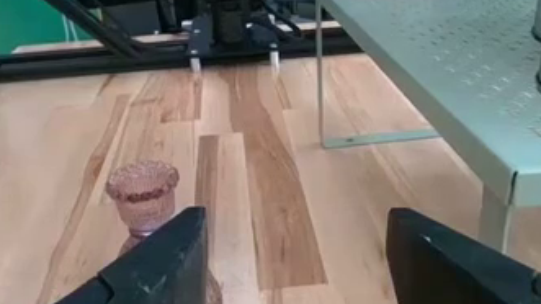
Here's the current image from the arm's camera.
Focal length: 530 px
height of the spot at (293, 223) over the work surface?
~0.000 metres

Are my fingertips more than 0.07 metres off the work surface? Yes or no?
yes

